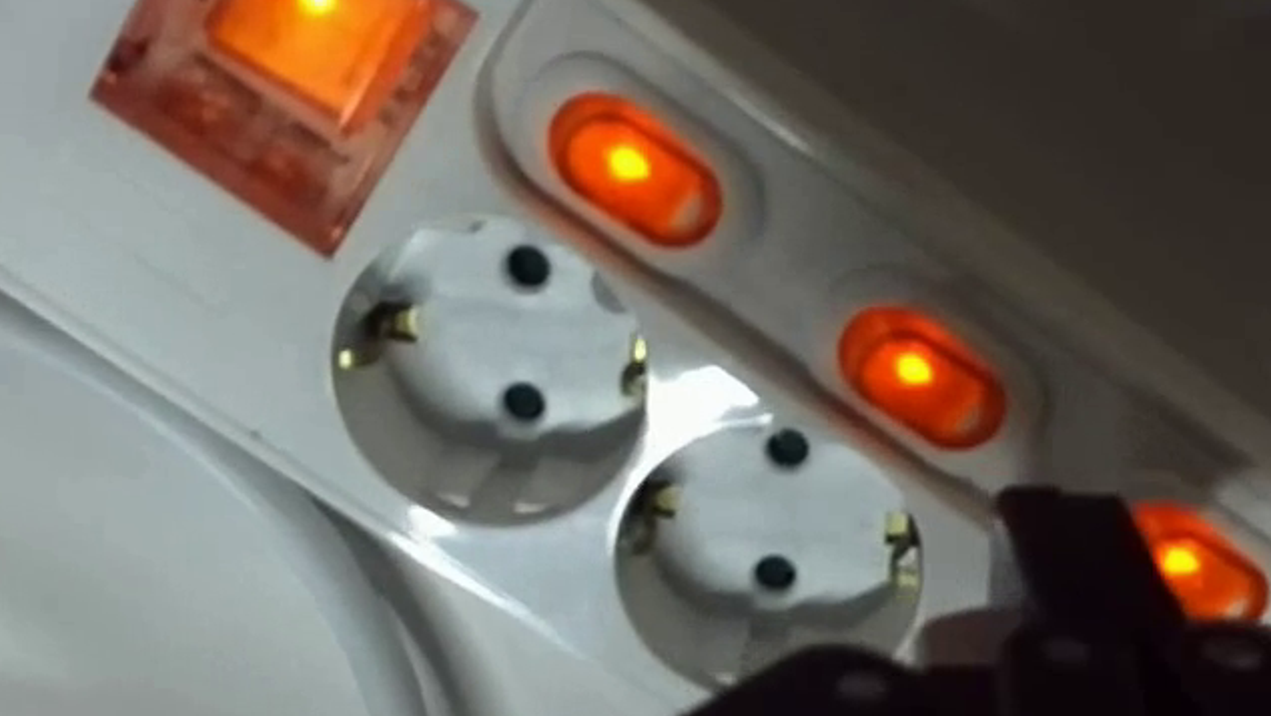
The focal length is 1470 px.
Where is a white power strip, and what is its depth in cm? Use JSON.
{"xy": [516, 366], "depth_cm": 19.6}
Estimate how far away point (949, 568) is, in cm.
18.5
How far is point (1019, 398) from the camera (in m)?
0.18
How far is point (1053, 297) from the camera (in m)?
0.18
